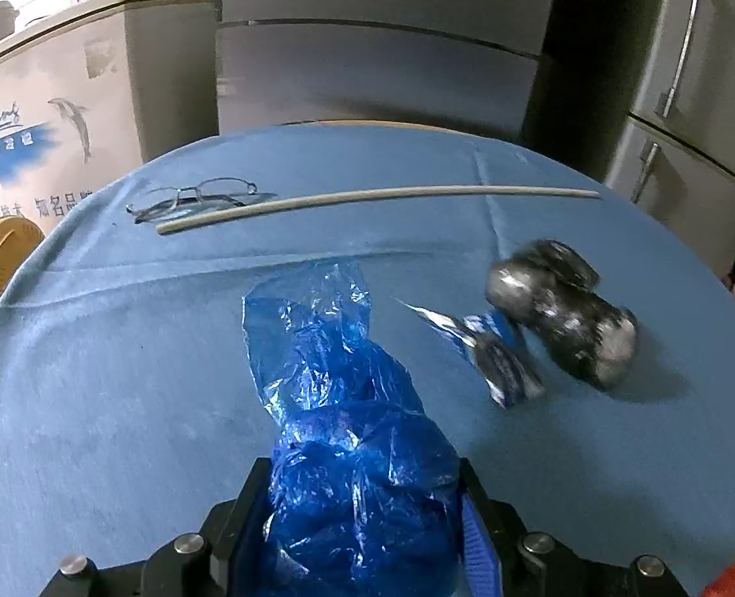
Q1. Which of the two, the wrapper at pixel column 490, row 355 or the spot at column 551, row 582, is further from the camera? Tell me briefly.
A1. The wrapper at pixel column 490, row 355 lies farther out.

Q2. Camera distance of the grey bag at pixel column 561, row 309? Roughly is fine. Tell me briefly.
A2. 236 mm, roughly.

Q3. Roughly how much farther back than the spot at column 356, row 318 is the spot at column 639, row 363? Roughly is fine. Tell me briefly.
A3. Looks like 108 mm.

Q4. At what distance from the camera does the blue bag at pixel column 353, row 491 appear? Roughly is fine. Tell me briefly.
A4. 86 mm or so.

Q5. Work out how far the spot at column 350, row 504 is from the camera's viewpoint. Roughly is fine. Tell me briefly.
A5. The camera is 84 mm from the spot at column 350, row 504.

Q6. At what distance from the camera does the spot at column 47, row 413 appear? Roughly is fine. Tell me briefly.
A6. It's roughly 181 mm from the lens.

Q7. How far does the camera sit from the spot at column 643, row 534? Roughly is fine. Tell me briefly.
A7. It's 160 mm away.

Q8. Camera distance of the spot at column 635, row 220? Roughly is fine. Tell me briefly.
A8. 489 mm or so.

